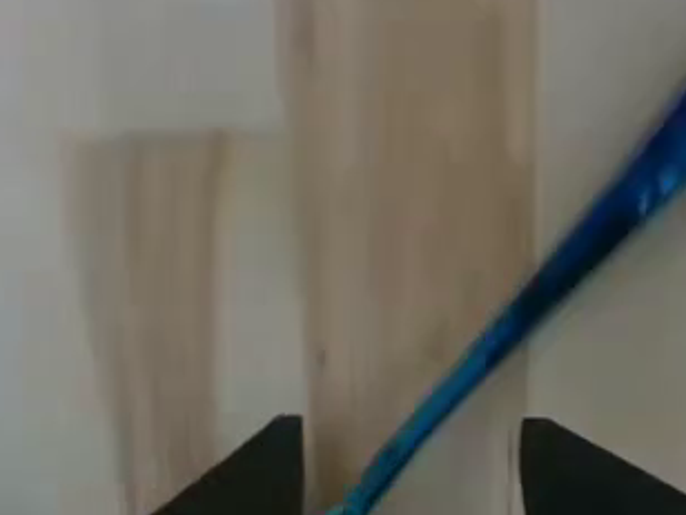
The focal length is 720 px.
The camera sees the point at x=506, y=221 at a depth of 5 in.
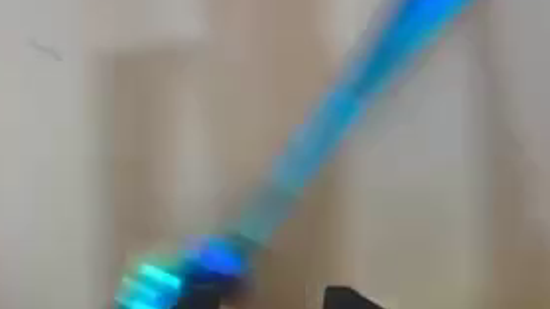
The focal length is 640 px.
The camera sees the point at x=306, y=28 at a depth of 9 in.
